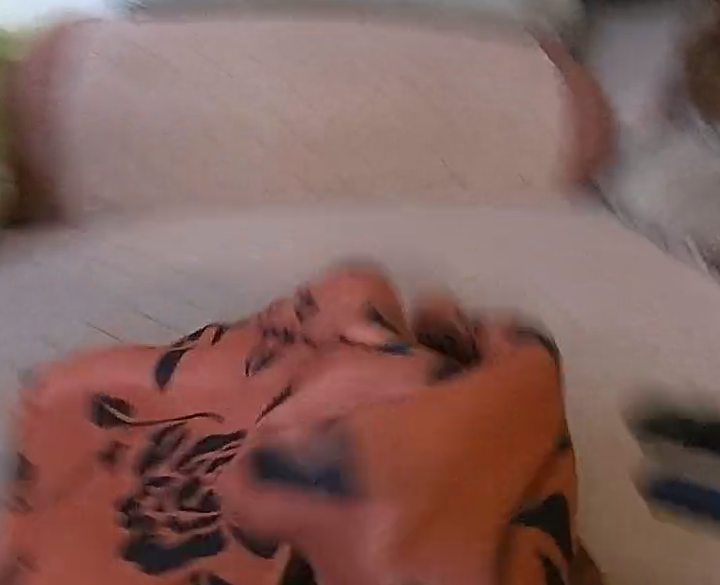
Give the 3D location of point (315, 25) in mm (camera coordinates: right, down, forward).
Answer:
(-61, -341, 693)

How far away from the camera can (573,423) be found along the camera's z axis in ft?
1.208

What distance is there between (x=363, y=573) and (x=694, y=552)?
285 millimetres

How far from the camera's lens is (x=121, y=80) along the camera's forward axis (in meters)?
0.599

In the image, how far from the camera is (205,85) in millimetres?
625

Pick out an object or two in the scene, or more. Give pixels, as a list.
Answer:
- orange floral garment (185,512)

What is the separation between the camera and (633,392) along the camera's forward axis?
40.0 centimetres

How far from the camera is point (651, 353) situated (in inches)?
17.72

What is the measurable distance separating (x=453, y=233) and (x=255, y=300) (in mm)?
250

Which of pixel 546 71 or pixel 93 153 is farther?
pixel 546 71

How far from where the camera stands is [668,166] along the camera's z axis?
705mm

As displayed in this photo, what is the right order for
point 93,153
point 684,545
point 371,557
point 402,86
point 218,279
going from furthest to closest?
point 402,86
point 93,153
point 218,279
point 684,545
point 371,557

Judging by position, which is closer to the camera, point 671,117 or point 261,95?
point 261,95

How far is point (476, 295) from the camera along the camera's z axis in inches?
19.93

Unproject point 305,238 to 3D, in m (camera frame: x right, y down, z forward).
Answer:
(-0.054, -0.055, 0.587)

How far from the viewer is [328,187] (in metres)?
0.681

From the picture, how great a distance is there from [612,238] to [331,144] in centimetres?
35.1

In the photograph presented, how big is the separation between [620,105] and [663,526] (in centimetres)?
72.3
